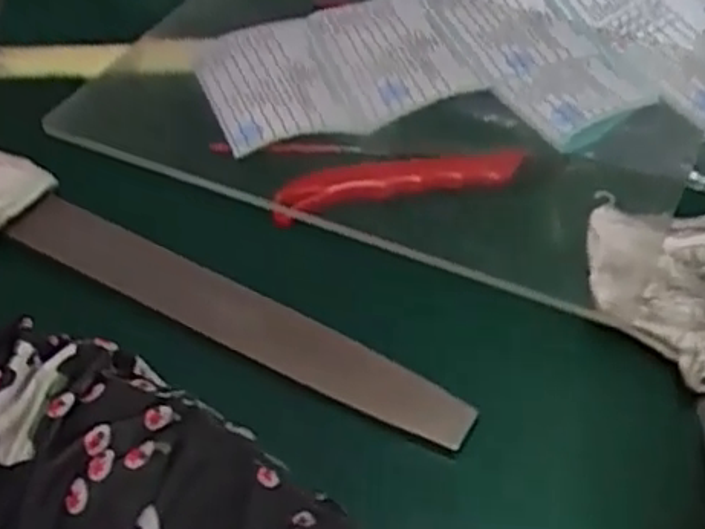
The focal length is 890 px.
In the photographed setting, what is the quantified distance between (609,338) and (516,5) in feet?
0.767

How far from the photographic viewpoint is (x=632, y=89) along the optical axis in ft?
1.495

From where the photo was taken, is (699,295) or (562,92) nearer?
(699,295)

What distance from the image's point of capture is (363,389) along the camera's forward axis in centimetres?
33.9

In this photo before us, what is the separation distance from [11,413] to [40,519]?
30mm

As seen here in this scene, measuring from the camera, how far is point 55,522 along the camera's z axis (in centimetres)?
23.6

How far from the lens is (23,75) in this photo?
1.644 ft

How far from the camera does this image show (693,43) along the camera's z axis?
0.475 metres

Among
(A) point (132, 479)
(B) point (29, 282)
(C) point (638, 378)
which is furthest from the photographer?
(B) point (29, 282)

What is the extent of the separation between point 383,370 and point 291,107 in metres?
0.166

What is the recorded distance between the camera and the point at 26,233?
400 millimetres

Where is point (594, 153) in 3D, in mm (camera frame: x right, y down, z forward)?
(118, -54, 430)

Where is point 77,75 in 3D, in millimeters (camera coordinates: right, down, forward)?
(-151, -104, 495)

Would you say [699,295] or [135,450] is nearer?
[135,450]

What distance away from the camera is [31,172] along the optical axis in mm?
413

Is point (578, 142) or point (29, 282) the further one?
point (578, 142)

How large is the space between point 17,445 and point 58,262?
0.154m

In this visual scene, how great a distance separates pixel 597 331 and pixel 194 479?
0.590ft

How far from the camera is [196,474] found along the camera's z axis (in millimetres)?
239

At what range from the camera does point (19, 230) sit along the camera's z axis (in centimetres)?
40.0

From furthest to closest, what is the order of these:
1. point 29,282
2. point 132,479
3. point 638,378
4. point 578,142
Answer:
1. point 578,142
2. point 29,282
3. point 638,378
4. point 132,479

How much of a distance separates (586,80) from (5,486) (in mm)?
340

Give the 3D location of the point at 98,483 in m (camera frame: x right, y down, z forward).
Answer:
(-0.067, 0.058, 0.238)
